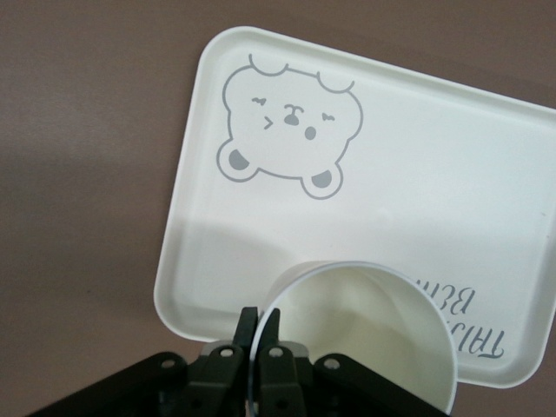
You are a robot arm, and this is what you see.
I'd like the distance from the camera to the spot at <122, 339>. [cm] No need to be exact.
25 cm

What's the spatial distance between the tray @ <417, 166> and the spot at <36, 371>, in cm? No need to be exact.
32 cm

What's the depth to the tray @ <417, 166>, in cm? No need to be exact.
26 cm

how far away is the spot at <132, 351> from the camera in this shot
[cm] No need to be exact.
25 cm

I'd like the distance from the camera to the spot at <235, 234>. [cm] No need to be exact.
25 cm

